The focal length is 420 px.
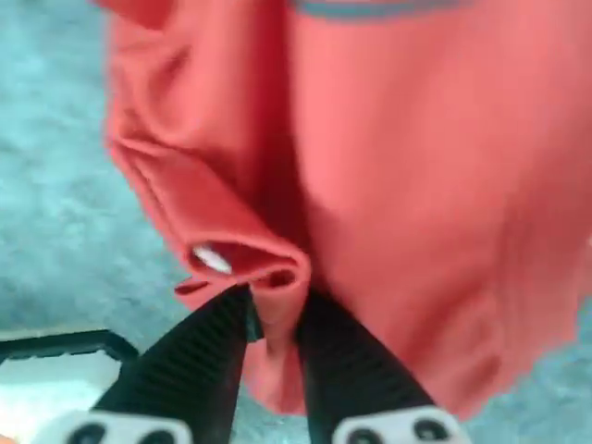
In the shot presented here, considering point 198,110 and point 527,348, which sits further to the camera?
point 527,348

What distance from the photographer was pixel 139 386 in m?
0.084

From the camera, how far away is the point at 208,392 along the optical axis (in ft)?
0.290

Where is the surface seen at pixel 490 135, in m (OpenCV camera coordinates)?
(0.042, -0.020, 0.094)

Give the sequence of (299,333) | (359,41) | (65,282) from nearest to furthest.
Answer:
(359,41) → (299,333) → (65,282)

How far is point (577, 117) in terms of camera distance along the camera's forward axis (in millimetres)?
92

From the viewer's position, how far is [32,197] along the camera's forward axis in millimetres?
129

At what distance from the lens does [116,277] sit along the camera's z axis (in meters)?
0.142

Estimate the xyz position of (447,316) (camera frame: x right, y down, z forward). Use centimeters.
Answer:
(4.1, 2.7, 11.9)

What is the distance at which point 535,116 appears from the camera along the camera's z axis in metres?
0.091

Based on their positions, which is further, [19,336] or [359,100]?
[19,336]

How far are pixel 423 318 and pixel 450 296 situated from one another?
0.41 inches

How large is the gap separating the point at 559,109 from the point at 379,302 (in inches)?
2.54

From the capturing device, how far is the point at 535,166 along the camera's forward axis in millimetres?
97

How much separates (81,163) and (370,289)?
9.0 centimetres

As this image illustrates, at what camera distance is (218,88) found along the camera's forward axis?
92 mm

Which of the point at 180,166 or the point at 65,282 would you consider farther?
the point at 65,282

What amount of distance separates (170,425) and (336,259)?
0.056 metres

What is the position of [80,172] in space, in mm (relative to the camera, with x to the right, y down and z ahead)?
(-65, -15, 122)

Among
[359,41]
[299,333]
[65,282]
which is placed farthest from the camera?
[65,282]

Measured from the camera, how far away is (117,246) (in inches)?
5.30

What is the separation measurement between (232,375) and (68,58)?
88 millimetres

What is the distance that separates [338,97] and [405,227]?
37 millimetres
